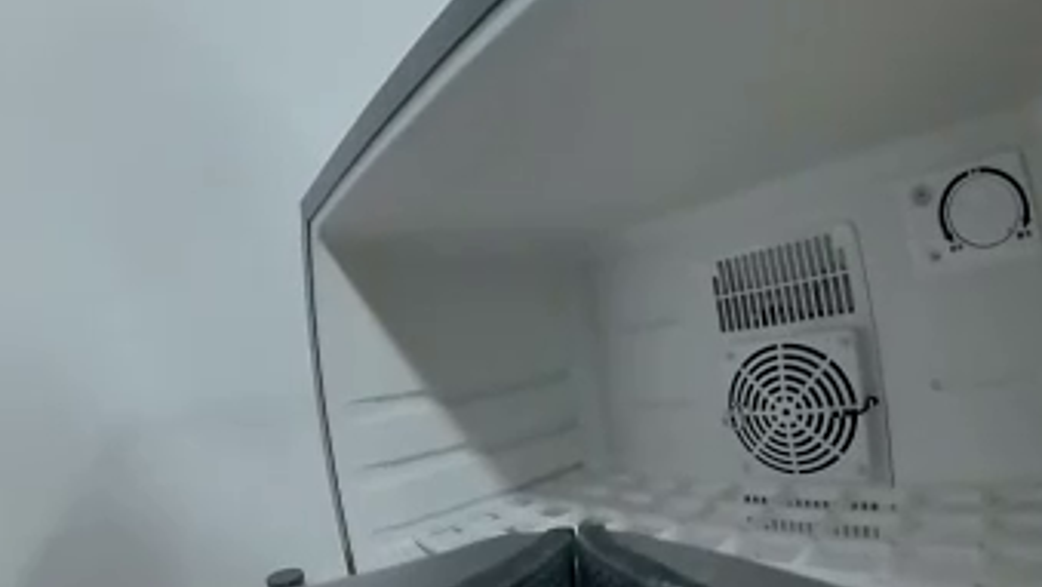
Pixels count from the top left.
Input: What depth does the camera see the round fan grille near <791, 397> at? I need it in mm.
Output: 248 mm
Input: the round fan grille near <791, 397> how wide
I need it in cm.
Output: 7.6 cm
